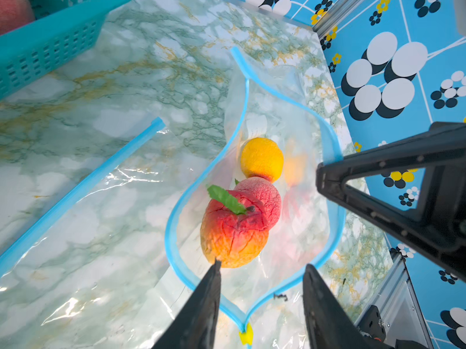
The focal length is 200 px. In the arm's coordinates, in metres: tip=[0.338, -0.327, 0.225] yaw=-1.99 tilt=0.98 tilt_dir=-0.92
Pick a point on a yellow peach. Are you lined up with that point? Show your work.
Yellow peach: at (262, 158)
Spot straight below the gripper: (164, 253)
Offset right in the image ≈ 0.087 m
Offset up in the image ≈ 0.112 m
Image right, in the arm's axes = (cos(yaw), sin(yaw)) = (cos(-1.99), sin(-1.99)) = (-0.407, -0.913)
Image up, in the arm's axes = (-sin(yaw), cos(yaw)) = (0.913, -0.407)
Move = offset right * image right + offset up * image up = 0.087 * (-0.407, -0.913) + 0.112 * (0.913, -0.407) = (0.067, -0.125) m
Target = tip + move = (0.338, -0.327) + (0.067, -0.125) = (0.405, -0.452) m
Length of the move = sqrt(0.067^2 + (-0.125)^2) = 0.142 m
Lined up (within 0.02 m)? 0.142 >= 0.02, so no
